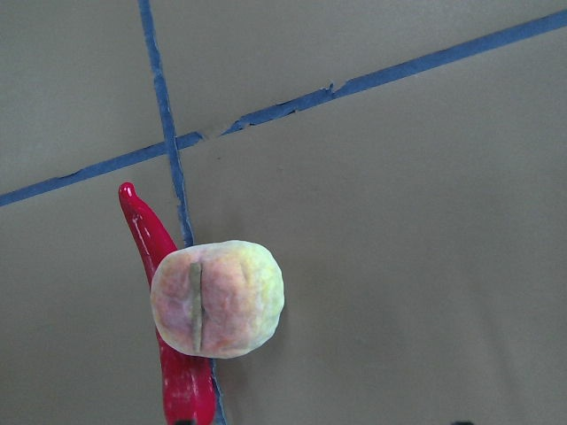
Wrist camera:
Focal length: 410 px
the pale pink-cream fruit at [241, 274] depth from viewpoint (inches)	9.0
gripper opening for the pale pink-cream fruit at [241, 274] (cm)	7.8
